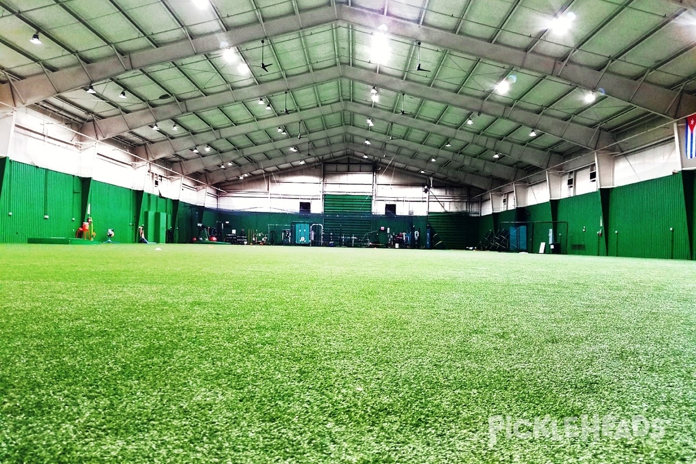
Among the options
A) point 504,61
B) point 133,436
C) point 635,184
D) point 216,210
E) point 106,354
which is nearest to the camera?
point 133,436

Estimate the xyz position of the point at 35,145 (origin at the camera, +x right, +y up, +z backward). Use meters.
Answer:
(-12.57, 3.49, -14.98)

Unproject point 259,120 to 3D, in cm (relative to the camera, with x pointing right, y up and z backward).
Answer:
(-489, 615, -2059)

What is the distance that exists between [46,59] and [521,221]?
986 inches

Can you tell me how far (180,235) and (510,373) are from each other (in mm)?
28277

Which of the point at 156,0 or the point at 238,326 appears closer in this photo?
the point at 238,326

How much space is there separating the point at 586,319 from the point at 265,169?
96.5 feet

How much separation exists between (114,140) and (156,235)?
624cm

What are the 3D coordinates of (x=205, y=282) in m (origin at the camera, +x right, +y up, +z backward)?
(-1.22, -0.43, -3.17)

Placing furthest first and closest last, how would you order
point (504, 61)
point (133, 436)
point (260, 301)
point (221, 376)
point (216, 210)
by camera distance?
point (216, 210) → point (504, 61) → point (260, 301) → point (221, 376) → point (133, 436)

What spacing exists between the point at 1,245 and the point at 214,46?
8.67 metres

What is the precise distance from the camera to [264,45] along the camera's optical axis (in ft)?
44.5

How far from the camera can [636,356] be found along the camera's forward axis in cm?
128

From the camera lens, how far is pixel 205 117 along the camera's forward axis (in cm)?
1917

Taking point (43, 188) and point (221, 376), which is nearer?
point (221, 376)

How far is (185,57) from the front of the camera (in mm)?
12320

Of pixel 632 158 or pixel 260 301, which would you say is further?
pixel 632 158

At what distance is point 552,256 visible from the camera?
14.4 metres

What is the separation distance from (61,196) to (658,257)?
24.4 meters

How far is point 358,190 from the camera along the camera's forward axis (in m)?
31.3

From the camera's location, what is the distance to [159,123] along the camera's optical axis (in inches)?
741

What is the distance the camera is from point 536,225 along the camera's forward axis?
22.8 m

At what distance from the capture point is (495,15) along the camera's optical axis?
421 inches
